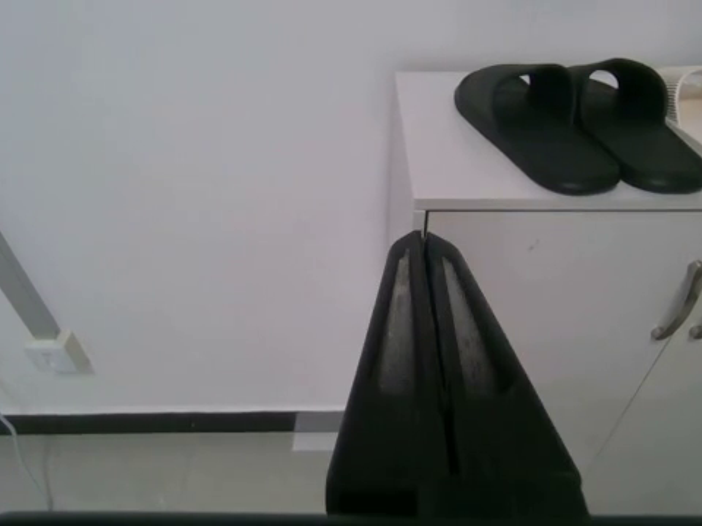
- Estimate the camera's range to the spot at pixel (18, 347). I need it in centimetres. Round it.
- about 72cm
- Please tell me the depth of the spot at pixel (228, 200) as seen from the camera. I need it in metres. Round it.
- about 0.56m
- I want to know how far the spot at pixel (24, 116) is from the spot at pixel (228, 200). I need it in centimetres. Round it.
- about 21cm
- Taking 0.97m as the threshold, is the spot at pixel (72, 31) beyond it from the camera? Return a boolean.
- false
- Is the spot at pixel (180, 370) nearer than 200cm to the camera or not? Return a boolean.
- true
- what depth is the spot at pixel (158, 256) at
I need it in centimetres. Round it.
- about 61cm
